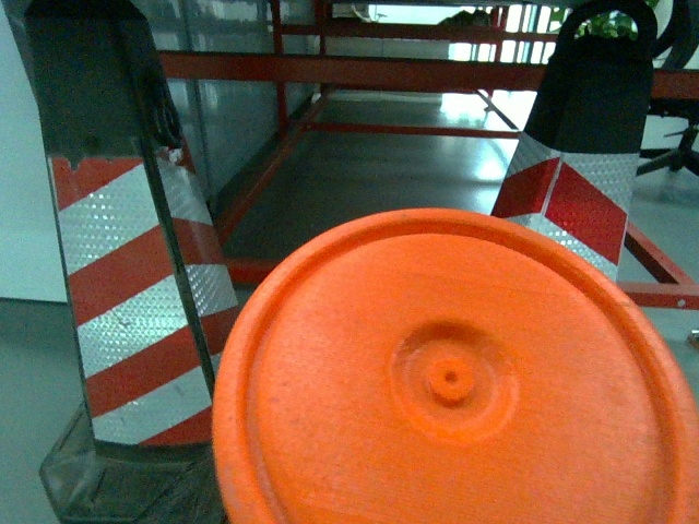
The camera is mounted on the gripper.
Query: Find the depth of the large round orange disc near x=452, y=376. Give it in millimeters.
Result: 74 mm
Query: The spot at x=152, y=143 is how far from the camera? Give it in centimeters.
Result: 46.4 cm
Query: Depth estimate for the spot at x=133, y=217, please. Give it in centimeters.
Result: 48.4 cm
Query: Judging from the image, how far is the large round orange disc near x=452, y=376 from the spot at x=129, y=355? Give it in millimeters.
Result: 579 mm
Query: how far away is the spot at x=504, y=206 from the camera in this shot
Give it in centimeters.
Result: 59.0 cm
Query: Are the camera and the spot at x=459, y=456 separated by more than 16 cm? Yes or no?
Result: No
